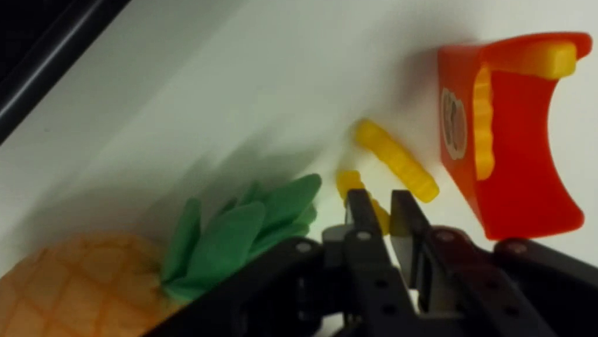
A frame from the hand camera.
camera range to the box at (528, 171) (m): 0.174
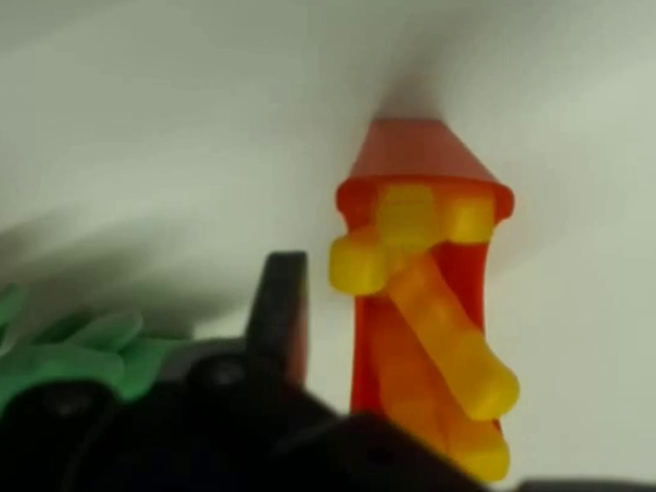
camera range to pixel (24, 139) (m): 0.253
